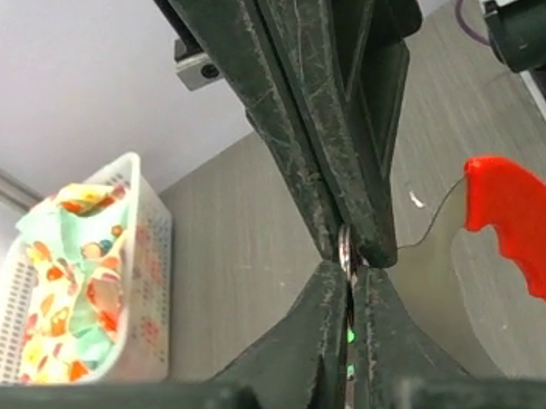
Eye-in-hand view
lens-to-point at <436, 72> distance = 31 inches
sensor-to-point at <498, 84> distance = 27 inches
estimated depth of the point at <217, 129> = 40 inches
